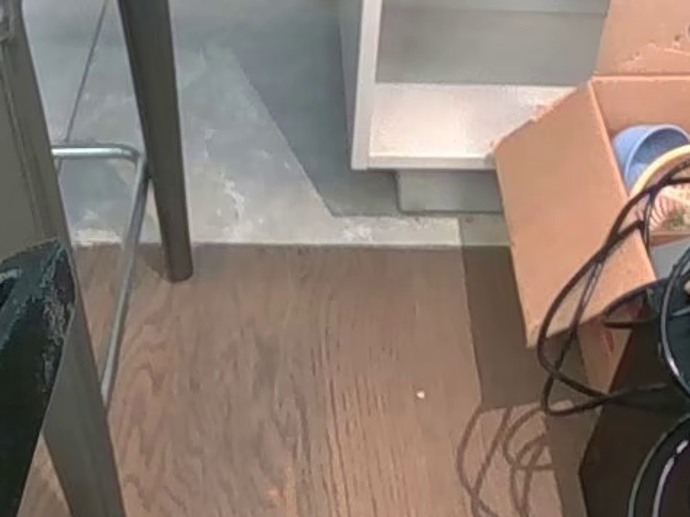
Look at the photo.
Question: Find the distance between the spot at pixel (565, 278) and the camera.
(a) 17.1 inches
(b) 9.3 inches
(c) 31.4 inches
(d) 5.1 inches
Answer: c

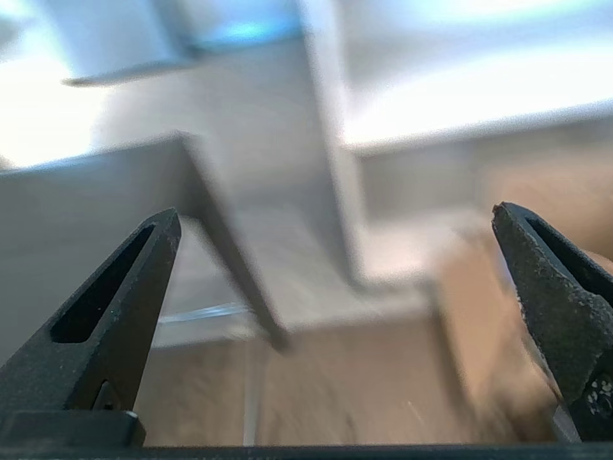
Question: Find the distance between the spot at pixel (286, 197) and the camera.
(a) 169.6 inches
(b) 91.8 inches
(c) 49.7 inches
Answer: c

